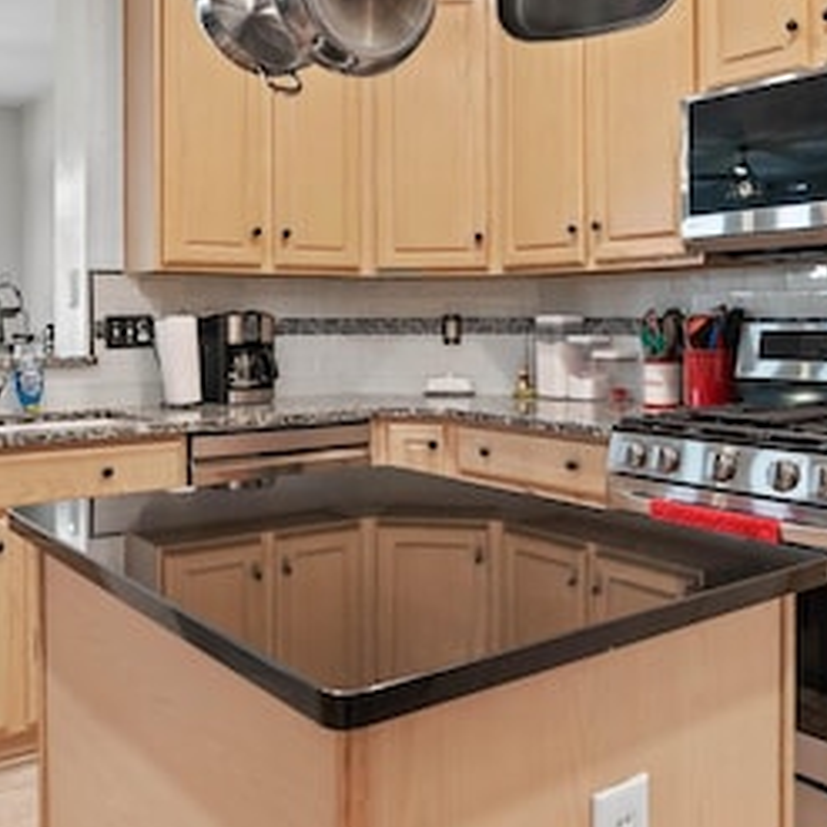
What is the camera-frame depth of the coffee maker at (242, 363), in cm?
356.2
